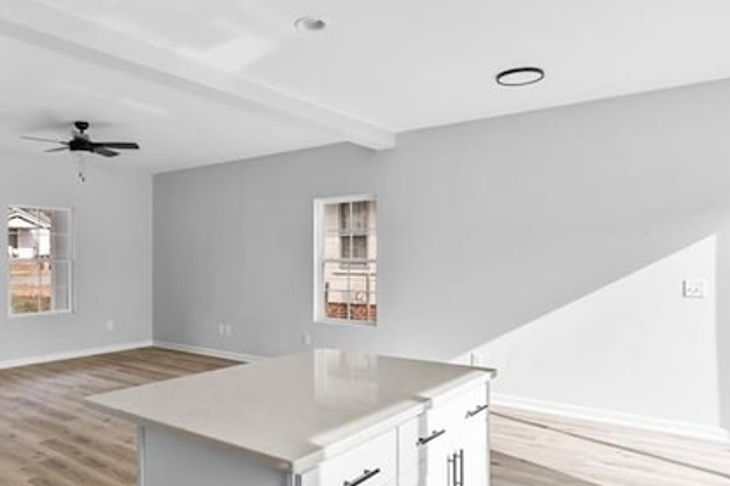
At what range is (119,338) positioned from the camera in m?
7.66

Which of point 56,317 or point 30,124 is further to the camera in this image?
point 56,317

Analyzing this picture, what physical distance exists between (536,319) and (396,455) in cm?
359

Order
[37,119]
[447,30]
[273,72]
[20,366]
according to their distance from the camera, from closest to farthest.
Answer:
1. [447,30]
2. [273,72]
3. [37,119]
4. [20,366]

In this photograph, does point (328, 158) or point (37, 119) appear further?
point (328, 158)

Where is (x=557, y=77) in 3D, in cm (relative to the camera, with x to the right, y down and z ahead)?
(134, -116, 426)

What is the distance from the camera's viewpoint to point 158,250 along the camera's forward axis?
8.05 m

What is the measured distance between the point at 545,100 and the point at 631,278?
156cm

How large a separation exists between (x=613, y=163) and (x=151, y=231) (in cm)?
606

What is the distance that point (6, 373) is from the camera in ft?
19.8

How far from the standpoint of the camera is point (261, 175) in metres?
7.00

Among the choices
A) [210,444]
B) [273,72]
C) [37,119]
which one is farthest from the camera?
[37,119]

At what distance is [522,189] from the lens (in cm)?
518

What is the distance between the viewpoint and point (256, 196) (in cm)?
703

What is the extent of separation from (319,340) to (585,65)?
12.8 feet

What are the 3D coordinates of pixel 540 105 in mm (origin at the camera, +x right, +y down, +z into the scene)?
(1434, -1139, 5009)

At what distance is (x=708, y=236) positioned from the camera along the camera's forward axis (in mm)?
4427

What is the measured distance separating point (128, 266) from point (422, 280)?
173 inches

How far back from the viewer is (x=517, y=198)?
5199mm

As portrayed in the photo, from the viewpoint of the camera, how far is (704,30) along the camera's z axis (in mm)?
3508

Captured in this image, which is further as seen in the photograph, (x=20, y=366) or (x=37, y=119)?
(x=20, y=366)

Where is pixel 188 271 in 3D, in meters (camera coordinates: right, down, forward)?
(-2.42, 0.39, 7.66)

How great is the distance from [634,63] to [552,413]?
2763 mm
